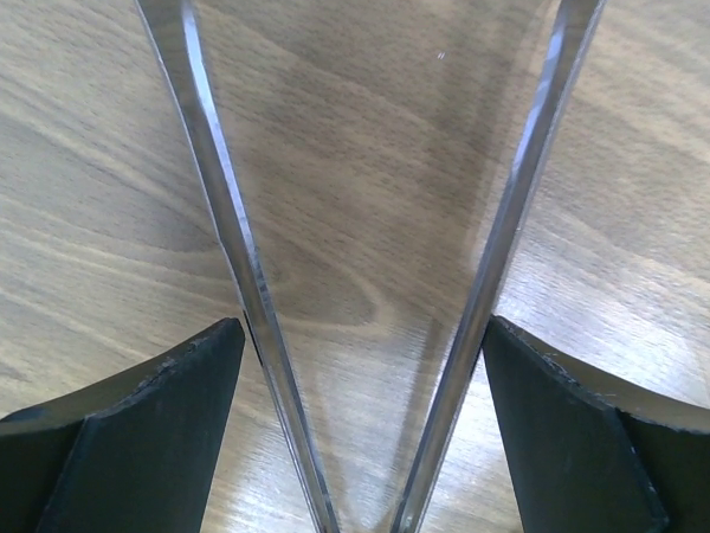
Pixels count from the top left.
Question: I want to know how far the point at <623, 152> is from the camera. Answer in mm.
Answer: about 141 millimeters

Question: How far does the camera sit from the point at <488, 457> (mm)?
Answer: about 171 millimeters

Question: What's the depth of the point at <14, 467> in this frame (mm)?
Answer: about 55 millimeters

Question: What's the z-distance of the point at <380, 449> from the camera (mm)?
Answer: about 171 millimeters

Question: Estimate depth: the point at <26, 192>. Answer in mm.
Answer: about 149 millimeters

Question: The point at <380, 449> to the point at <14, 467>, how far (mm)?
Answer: about 134 millimeters

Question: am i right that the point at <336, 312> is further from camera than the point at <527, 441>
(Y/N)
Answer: Y

